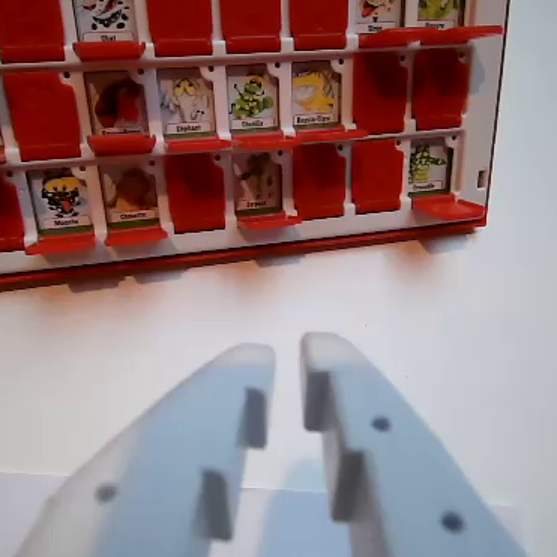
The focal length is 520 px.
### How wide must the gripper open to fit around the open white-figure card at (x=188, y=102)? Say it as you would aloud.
one inch

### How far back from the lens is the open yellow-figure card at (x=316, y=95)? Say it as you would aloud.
ten inches

